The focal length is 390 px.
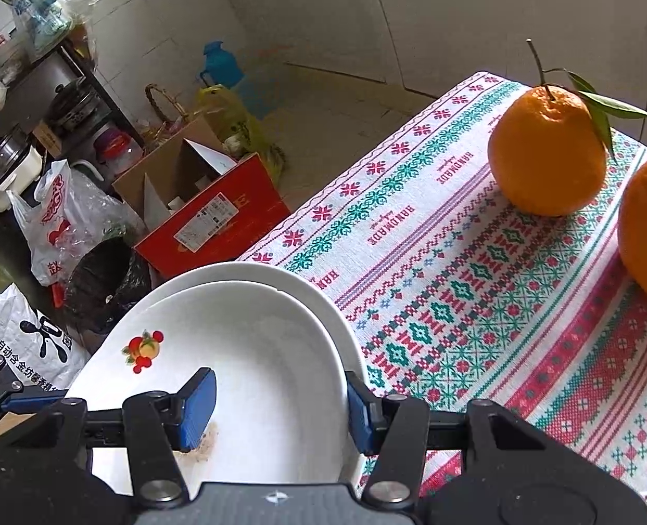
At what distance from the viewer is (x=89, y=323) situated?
795 millimetres

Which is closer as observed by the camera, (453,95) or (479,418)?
(479,418)

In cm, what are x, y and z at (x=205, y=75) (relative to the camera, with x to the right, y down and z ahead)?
(-44.7, -75.5, 136.9)

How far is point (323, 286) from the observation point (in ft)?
0.801

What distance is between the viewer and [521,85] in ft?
1.017

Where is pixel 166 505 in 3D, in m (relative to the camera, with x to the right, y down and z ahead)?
(-0.024, 0.038, 0.049)

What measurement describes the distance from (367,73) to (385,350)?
125.1 cm

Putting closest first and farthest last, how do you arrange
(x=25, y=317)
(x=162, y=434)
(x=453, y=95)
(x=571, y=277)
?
(x=162, y=434) < (x=571, y=277) < (x=453, y=95) < (x=25, y=317)

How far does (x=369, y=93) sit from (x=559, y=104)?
1243 millimetres

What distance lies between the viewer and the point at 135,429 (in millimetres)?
70

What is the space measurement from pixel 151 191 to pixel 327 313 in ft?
2.691

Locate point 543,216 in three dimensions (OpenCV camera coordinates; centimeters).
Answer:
(14.6, -3.2, 22.5)

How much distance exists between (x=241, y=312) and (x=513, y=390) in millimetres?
143

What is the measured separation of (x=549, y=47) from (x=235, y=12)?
52.24 inches

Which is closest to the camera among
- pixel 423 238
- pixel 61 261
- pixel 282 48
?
pixel 423 238

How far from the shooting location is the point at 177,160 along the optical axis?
931 millimetres

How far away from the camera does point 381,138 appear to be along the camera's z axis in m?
1.211

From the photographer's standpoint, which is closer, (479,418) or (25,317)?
(479,418)

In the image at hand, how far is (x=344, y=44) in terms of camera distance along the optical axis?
118.8 centimetres

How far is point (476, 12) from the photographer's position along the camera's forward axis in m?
0.730

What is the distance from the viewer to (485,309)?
8.00 inches

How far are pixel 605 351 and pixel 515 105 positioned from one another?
0.474ft

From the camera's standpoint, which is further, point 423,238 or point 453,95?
point 453,95
